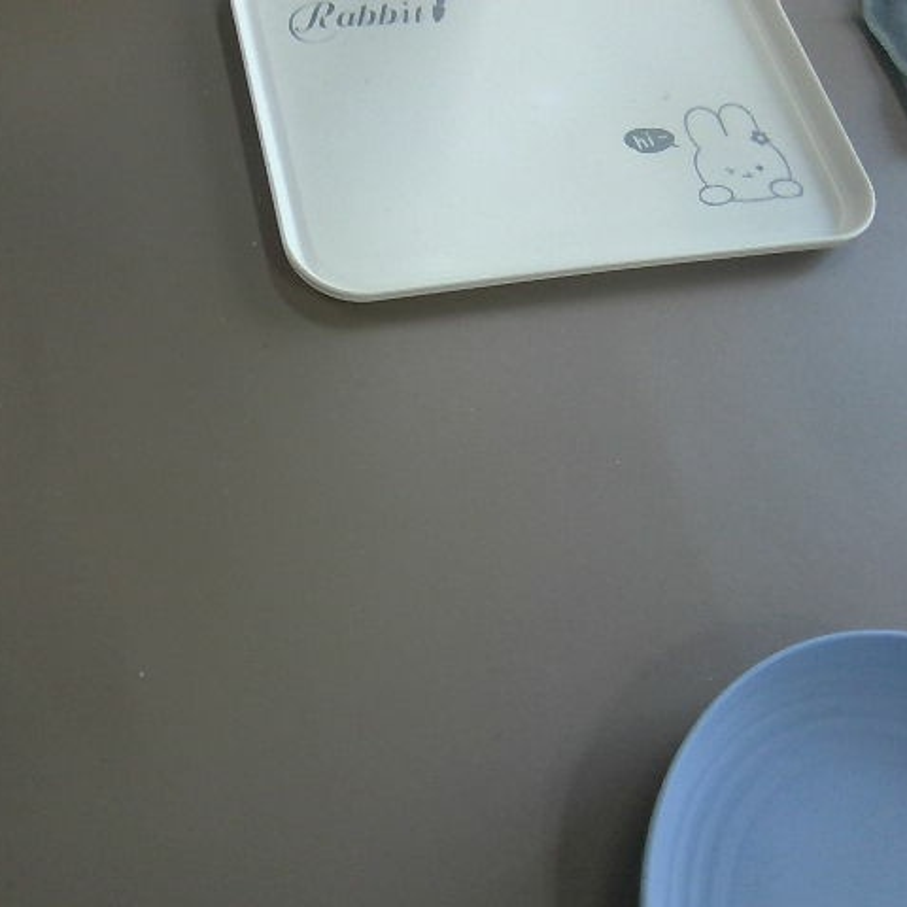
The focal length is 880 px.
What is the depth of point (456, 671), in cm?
34.0
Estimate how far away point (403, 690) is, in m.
0.335
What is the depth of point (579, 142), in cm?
44.7
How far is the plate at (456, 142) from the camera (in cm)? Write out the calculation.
Physical size ≈ 31.0 cm
Edges: (265, 150), (853, 150)
Apparent size = 853 − 265 = 588 px
Depth = focal length × physical size / apparent size = 880 × 31.0 / 588 = 46.4 cm
